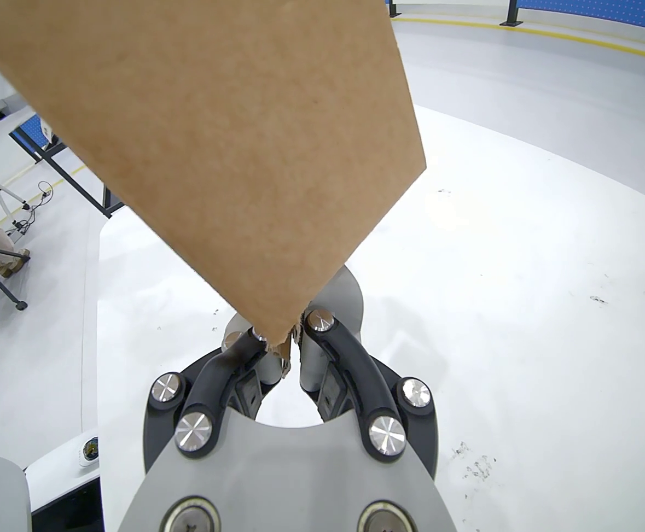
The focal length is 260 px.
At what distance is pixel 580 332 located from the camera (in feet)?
0.679

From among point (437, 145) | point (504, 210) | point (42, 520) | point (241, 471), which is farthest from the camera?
point (42, 520)

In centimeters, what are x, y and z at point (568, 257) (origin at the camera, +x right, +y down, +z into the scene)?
(22.0, -0.6, 24.2)

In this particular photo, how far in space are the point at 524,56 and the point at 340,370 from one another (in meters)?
2.516

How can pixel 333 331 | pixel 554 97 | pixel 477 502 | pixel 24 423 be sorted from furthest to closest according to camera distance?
pixel 554 97 > pixel 24 423 > pixel 477 502 > pixel 333 331

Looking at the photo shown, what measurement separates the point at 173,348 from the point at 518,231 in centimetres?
38.1

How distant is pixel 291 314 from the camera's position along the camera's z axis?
79 millimetres

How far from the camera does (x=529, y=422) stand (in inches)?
7.23

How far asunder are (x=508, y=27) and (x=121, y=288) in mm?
3055

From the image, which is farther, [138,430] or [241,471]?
[138,430]

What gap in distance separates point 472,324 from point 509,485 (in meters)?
0.108

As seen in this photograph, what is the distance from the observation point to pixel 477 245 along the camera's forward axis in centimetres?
27.0

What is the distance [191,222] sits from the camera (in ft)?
0.190

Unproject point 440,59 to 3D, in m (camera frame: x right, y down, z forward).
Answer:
(0.873, -1.526, 1.924)

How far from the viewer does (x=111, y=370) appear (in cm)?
27.9

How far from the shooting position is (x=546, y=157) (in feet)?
1.019

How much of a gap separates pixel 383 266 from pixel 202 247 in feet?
0.779

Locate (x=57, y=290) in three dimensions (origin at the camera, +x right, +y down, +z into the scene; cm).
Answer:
(-159.6, 15.5, 140.6)

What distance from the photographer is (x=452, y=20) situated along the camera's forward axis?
230.4cm

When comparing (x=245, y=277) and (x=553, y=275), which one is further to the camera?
(x=553, y=275)

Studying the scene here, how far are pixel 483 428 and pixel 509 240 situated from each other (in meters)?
0.172

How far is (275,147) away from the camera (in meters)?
0.066

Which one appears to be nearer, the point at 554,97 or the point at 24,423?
the point at 24,423
